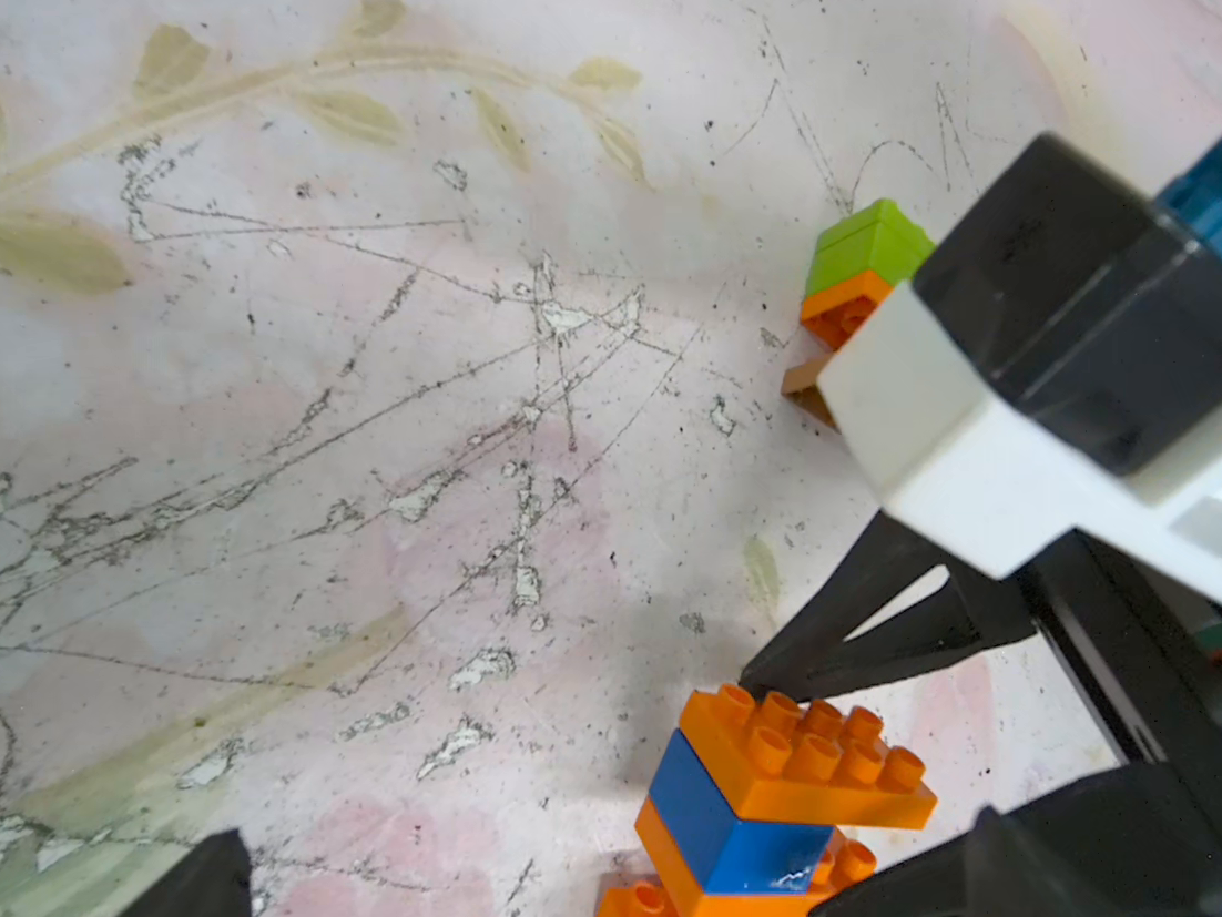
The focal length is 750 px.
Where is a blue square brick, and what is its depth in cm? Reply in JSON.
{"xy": [743, 855], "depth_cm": 17.1}
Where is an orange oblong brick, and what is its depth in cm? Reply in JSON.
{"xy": [706, 910], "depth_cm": 17.1}
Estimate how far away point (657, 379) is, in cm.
24.1
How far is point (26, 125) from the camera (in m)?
0.163
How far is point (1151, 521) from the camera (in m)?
0.102
